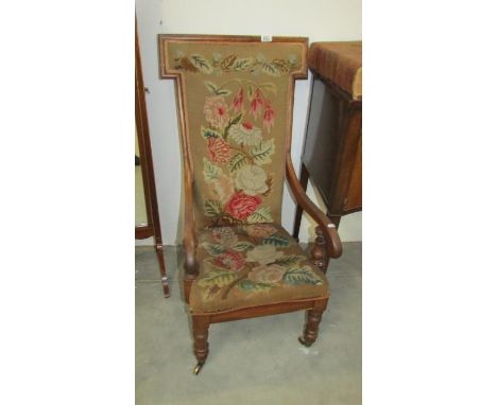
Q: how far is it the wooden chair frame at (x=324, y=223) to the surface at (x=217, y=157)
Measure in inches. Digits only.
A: 19.9
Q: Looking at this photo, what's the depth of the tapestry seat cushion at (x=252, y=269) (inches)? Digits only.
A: 66.2
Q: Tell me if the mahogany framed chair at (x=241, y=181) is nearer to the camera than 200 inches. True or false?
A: True.
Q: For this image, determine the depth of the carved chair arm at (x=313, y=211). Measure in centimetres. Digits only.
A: 174.7
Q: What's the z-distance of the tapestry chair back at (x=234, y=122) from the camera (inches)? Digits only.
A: 73.1
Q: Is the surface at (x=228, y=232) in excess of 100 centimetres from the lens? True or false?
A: True.
